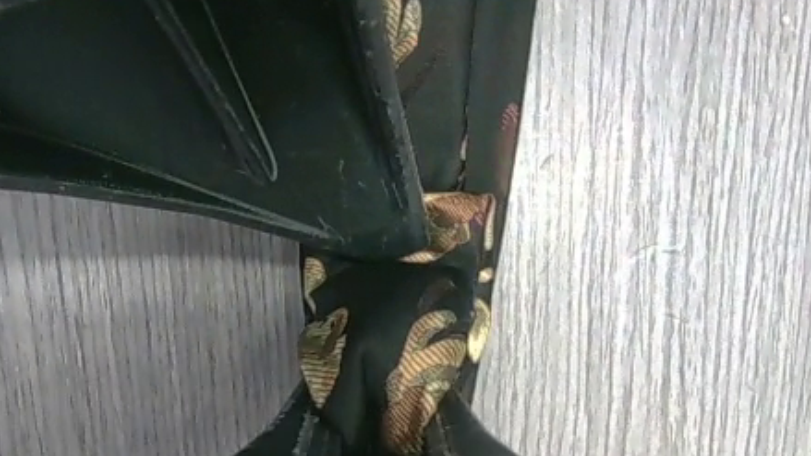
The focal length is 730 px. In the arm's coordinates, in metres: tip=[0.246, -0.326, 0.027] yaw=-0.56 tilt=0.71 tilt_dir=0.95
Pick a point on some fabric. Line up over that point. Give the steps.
Fabric: at (392, 338)
Going straight down, the gripper lands at: (380, 390)
Offset right in the picture ≈ 0.002 m
Offset up in the picture ≈ 0.014 m
Picture right, in the arm's axes = (cos(yaw), sin(yaw)) = (cos(-0.56), sin(-0.56)) = (0.847, -0.531)
Picture up, in the arm's axes = (-sin(yaw), cos(yaw)) = (0.531, 0.847)
Move = offset right × picture right + offset up × picture up = 0.002 × (0.847, -0.531) + 0.014 × (0.531, 0.847) = (0.009, 0.011) m
New position = tip + move = (0.246, -0.326) + (0.009, 0.011) = (0.255, -0.315) m
Distance to move = √(0.009² + 0.011²) = 0.014 m
Lined up before the move (within 0.02 m)? 0.014 < 0.02, so yes
